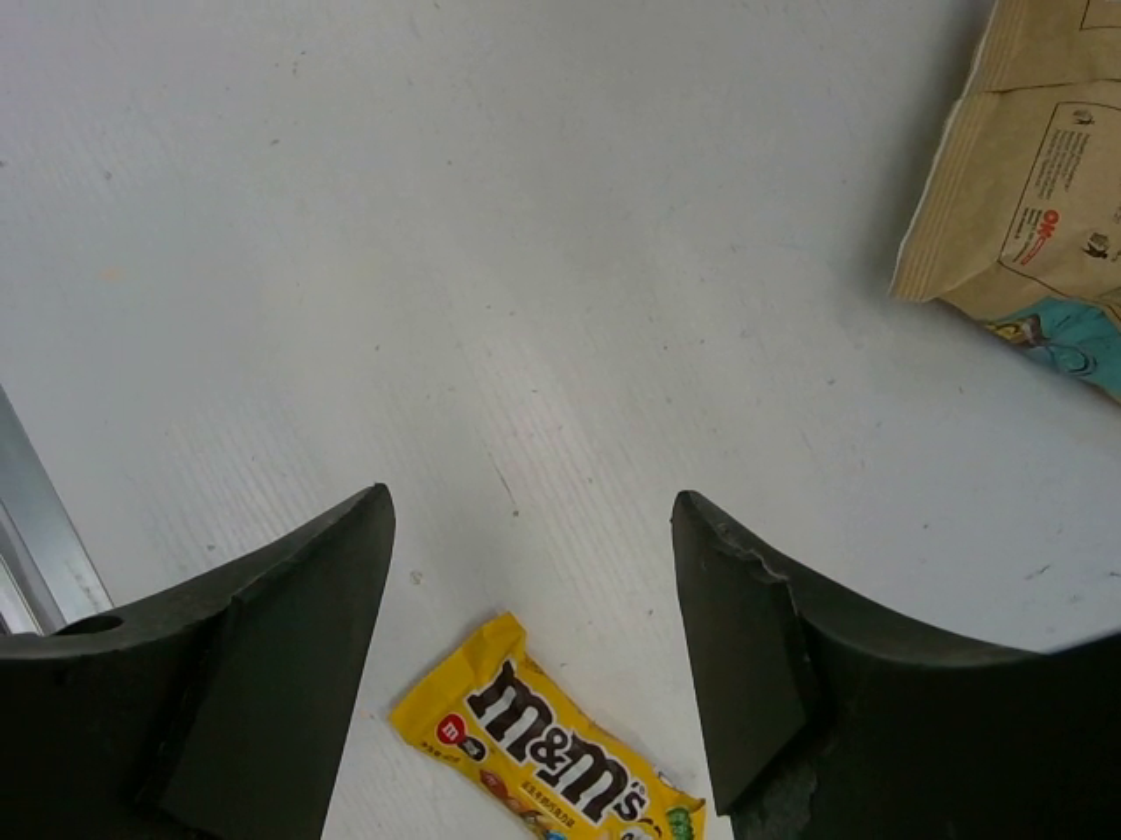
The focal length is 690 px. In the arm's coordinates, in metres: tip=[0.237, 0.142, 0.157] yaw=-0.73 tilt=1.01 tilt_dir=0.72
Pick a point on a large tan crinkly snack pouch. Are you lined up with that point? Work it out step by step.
Large tan crinkly snack pouch: at (1013, 240)
Where the gripper would land if it went straight down: (483, 506)
Error right in the image ≈ 0.196 m
Error up in the image ≈ 0.103 m
Image right, in the arm's axes = (cos(yaw), sin(yaw)) = (cos(-0.73), sin(-0.73)) = (0.745, -0.667)
Image up, in the arm's axes = (-sin(yaw), cos(yaw)) = (0.667, 0.745)
Move = error right · image right + error up · image up = 0.196 · (0.745, -0.667) + 0.103 · (0.667, 0.745) = (0.215, -0.054) m
Target = tip + move = (0.237, 0.142) + (0.215, -0.054) = (0.452, 0.088) m
Distance to move = √(0.215² + (-0.054)²) = 0.222 m
Lined up (within 0.02 m)? 0.222 ≥ 0.02, so no
